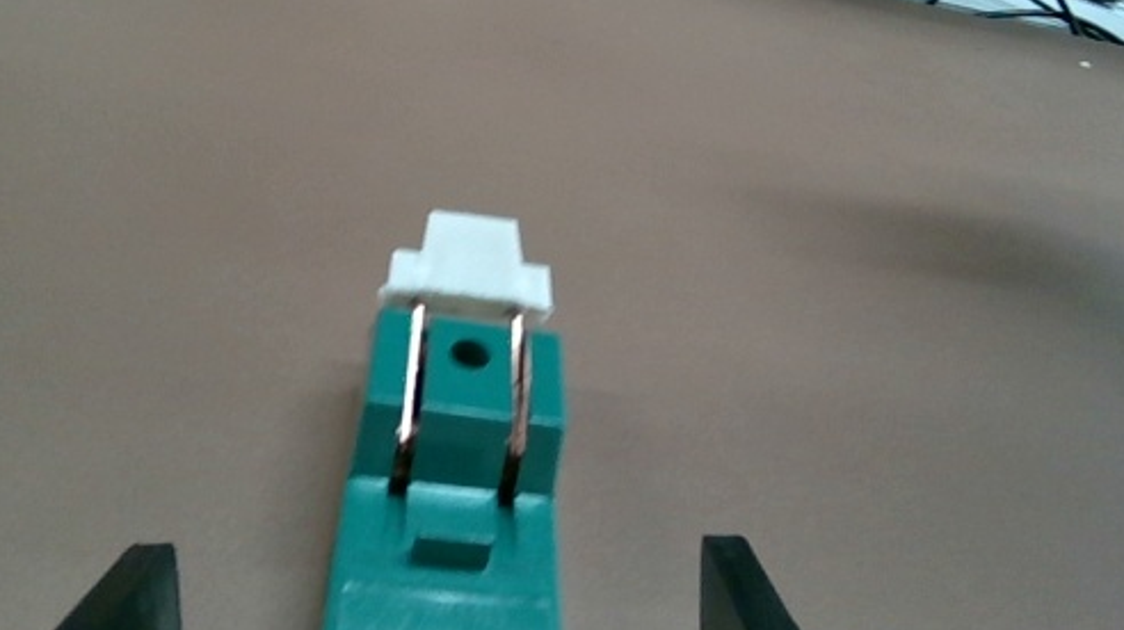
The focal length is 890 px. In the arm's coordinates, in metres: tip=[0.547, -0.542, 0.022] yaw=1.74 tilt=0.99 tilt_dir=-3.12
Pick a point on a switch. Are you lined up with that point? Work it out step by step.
Switch: at (448, 603)
Spot straight below the gripper: (445, 558)
Offset right in the picture ≈ 0.000 m
Offset up in the picture ≈ -0.010 m
Picture right, in the arm's axes = (cos(yaw), sin(yaw)) = (cos(1.74), sin(1.74)) = (-0.168, 0.986)
Picture up, in the arm's axes = (-sin(yaw), cos(yaw)) = (-0.986, -0.168)
Move = offset right × picture right + offset up × picture up = 0.000 × (-0.168, 0.986) + (-0.010) × (-0.986, -0.168) = (0.010, 0.002) m
Goal = tip + move = (0.547, -0.542) + (0.010, 0.002) = (0.557, -0.540) m
Distance to move = √(0.010² + 0.002²) = 0.010 m
Lined up (within 0.02 m)? 0.010 < 0.02, so yes
